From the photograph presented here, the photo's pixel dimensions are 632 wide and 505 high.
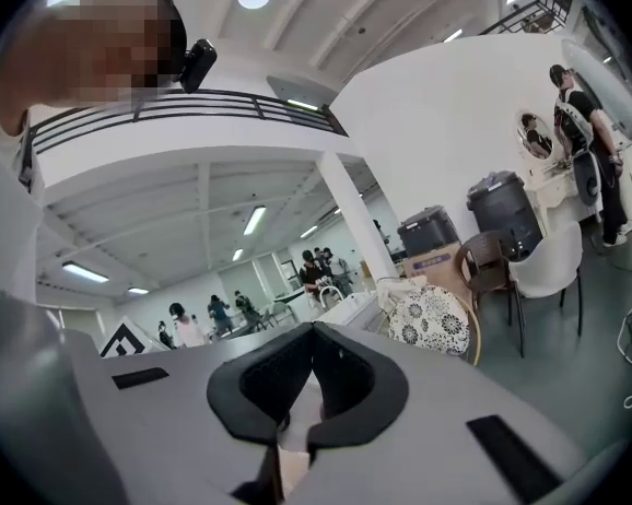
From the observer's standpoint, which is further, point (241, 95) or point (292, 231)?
point (292, 231)

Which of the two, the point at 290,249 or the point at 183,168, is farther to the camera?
the point at 290,249

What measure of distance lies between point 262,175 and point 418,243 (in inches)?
89.04

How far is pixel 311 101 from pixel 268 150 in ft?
14.306

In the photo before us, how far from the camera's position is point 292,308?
4.074 metres

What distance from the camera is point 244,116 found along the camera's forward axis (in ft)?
5.129

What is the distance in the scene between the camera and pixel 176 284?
4.026 m

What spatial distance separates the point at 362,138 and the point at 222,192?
94.82 inches

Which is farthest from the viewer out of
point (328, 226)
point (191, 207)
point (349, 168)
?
point (328, 226)

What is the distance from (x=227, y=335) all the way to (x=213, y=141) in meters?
3.336

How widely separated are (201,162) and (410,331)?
1961 mm

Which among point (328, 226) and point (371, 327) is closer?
point (371, 327)

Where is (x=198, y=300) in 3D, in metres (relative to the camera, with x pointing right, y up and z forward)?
(-3.520, -1.474, 4.255)

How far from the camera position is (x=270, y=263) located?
16.076 feet

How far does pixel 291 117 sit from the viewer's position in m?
2.077

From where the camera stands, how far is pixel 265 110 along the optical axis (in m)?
1.764

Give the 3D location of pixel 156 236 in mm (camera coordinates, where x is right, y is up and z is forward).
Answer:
(-2688, 237, 2119)

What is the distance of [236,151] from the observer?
1.290 m

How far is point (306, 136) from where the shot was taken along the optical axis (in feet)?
6.026

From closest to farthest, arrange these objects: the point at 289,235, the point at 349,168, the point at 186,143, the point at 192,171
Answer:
the point at 186,143 → the point at 192,171 → the point at 349,168 → the point at 289,235

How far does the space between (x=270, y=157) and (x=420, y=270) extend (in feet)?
6.474

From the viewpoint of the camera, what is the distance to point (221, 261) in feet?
14.824

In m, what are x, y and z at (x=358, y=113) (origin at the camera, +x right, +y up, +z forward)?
(0.730, 2.336, 2.221)
